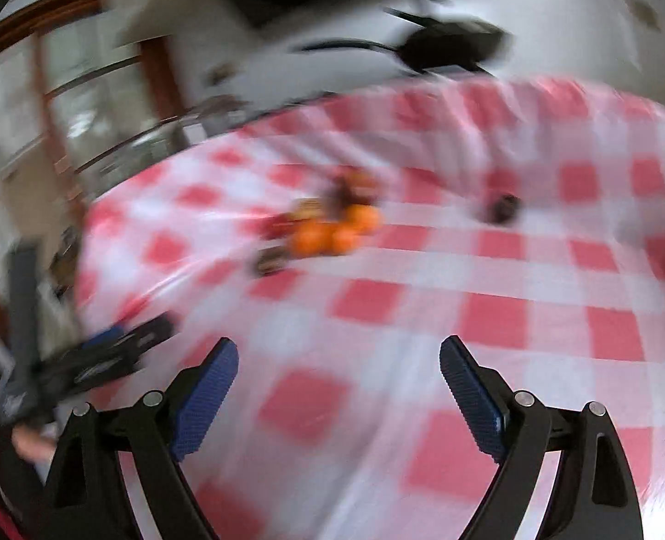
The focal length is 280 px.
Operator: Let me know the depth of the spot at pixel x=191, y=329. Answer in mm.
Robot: 281 mm
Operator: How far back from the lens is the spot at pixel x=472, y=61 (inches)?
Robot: 15.8 in
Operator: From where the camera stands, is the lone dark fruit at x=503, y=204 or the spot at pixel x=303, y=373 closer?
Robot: the spot at pixel x=303, y=373
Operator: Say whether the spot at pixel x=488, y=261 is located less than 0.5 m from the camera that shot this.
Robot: yes
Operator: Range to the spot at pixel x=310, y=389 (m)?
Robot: 0.187 m
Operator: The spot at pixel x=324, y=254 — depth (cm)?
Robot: 33.4 cm
